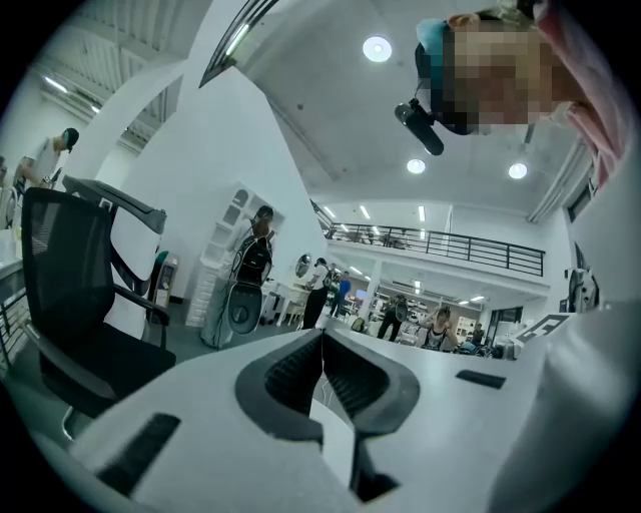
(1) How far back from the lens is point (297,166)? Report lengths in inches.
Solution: I'd estimate 252.4in.
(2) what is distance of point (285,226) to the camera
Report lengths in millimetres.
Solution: The camera is 2690mm from point (285,226).
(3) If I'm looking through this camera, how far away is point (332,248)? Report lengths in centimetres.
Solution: 559.4cm or so.
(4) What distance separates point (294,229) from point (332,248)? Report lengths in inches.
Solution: Around 113.4in.
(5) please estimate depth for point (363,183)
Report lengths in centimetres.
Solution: Maybe 585.1cm.
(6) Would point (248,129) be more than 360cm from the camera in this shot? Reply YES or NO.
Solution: NO.
